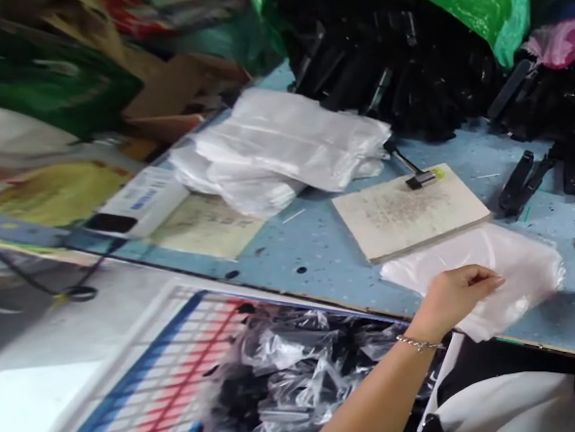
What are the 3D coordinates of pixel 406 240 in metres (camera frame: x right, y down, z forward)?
(0.125, 0.040, 0.464)

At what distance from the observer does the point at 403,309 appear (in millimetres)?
433

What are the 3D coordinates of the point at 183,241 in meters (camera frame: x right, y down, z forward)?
(-0.135, 0.054, 0.686)

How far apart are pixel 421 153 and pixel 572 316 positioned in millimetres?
445

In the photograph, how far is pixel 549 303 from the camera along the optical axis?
32.4 cm

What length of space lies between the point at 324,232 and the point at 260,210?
0.099 m

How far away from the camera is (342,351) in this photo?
77.7 cm

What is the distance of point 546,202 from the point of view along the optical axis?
1.314ft

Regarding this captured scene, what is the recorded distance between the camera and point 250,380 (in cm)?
100.5

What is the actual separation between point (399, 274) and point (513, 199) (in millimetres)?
224

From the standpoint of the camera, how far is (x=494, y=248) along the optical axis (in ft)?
1.300

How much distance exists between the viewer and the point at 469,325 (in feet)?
1.202

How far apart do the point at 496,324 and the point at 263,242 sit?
15.44 inches

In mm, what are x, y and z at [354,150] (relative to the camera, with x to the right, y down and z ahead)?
(74, -135, 556)

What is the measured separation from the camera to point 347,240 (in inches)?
21.62

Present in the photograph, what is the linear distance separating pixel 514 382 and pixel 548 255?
248mm

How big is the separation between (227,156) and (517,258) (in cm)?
45.2

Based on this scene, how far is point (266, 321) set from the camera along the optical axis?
3.155ft
